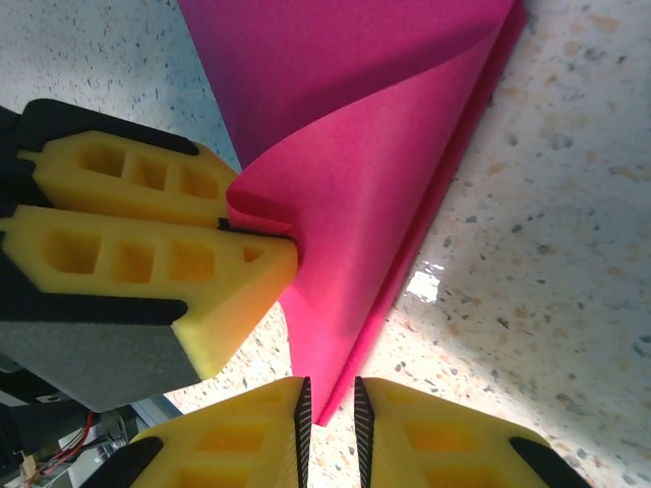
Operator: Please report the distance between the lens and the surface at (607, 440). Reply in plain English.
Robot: Close to 8 centimeters.
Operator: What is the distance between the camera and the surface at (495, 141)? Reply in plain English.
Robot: The depth is 8 centimeters.
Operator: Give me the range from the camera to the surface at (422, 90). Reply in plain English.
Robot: Approximately 7 centimeters.
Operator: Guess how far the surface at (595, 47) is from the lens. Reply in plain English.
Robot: I'd say 7 centimeters.
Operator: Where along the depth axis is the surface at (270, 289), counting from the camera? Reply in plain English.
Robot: Roughly 10 centimeters.
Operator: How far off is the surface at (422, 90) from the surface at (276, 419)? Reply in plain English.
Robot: Estimated: 6 centimeters.
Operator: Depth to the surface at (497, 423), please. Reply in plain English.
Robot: That's 7 centimeters.
